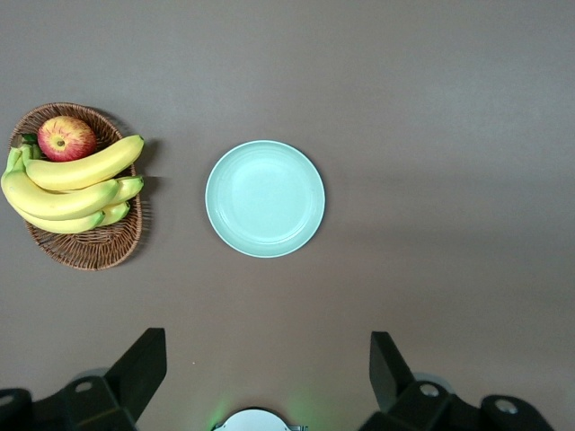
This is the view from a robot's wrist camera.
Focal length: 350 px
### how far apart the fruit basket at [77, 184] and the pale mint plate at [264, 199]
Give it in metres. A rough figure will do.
About 0.29 m

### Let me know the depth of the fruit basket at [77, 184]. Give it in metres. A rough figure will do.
About 0.51 m

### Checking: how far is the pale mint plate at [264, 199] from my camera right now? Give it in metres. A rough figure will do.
About 0.60 m

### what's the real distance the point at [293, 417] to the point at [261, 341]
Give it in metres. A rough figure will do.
About 0.19 m

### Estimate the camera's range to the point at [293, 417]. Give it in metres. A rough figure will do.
About 0.72 m

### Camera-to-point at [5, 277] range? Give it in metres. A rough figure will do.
About 0.64 m

